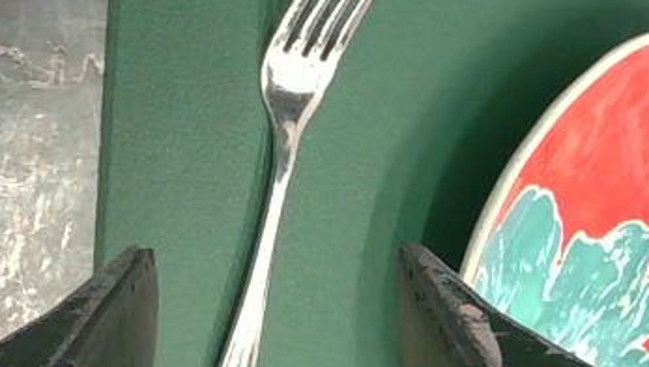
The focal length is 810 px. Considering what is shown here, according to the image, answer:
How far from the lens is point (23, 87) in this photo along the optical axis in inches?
7.64

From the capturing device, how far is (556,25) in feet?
1.01

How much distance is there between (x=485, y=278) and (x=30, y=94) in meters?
0.18

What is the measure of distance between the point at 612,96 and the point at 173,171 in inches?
6.88

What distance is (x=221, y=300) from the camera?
0.25 meters

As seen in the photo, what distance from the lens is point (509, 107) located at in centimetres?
30.6

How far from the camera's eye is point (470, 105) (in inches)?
11.55

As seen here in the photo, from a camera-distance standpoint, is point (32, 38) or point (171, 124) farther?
point (171, 124)

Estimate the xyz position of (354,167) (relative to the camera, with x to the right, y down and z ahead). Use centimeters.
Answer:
(0.9, -0.5, 26.8)

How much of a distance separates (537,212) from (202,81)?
150mm

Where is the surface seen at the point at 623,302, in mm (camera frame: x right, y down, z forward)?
(134, 53, 373)

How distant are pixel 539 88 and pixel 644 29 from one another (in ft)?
0.22

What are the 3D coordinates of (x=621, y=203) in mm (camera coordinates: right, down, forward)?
(125, 8, 348)

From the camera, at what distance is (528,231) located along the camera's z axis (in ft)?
1.03

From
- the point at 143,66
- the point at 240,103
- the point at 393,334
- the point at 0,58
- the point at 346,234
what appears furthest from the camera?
the point at 393,334

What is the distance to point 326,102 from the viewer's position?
252 mm

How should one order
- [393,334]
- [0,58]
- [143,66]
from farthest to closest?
[393,334] → [143,66] → [0,58]

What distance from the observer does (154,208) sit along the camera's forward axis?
0.742ft

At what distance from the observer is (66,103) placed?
7.95 inches

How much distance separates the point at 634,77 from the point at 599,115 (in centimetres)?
1.9

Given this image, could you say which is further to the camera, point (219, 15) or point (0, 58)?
point (219, 15)

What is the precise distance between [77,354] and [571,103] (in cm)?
22.5

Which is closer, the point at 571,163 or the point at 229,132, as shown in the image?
the point at 229,132
